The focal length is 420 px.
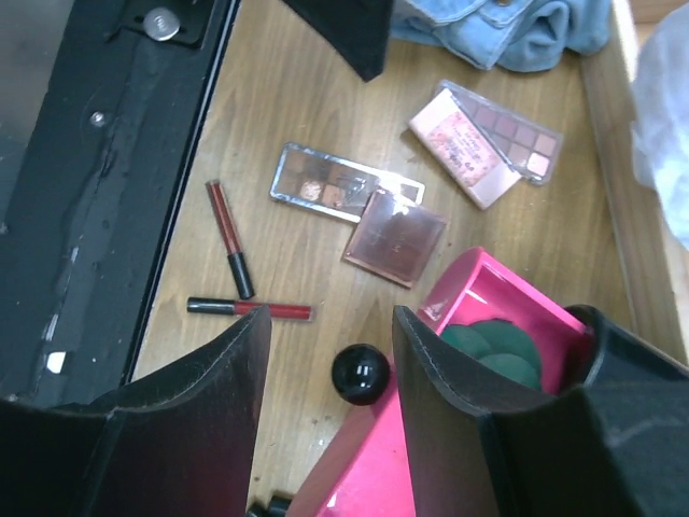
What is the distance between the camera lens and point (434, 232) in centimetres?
35.8

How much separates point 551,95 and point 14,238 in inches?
19.70

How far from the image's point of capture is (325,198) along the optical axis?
1.205 feet

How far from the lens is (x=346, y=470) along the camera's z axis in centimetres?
18.8

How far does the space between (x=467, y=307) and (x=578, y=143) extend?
27.6 cm

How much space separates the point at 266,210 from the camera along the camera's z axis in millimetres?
370

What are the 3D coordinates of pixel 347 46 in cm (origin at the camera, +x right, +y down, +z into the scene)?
(0.0, -9.9, 19.4)

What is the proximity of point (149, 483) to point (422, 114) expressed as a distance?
0.360 metres

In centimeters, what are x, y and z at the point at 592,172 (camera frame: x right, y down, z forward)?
(23.9, -8.6, 40.8)

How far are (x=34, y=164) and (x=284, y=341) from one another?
25.8 cm

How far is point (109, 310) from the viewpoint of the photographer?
34.7 centimetres

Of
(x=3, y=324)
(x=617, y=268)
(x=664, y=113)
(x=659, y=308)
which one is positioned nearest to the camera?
(x=664, y=113)

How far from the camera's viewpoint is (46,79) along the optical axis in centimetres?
35.9

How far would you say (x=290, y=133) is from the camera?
37.9cm

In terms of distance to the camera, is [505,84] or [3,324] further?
[505,84]

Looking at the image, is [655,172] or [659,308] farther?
[659,308]

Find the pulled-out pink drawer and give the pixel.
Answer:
(366, 474)

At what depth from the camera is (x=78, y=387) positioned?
0.338m
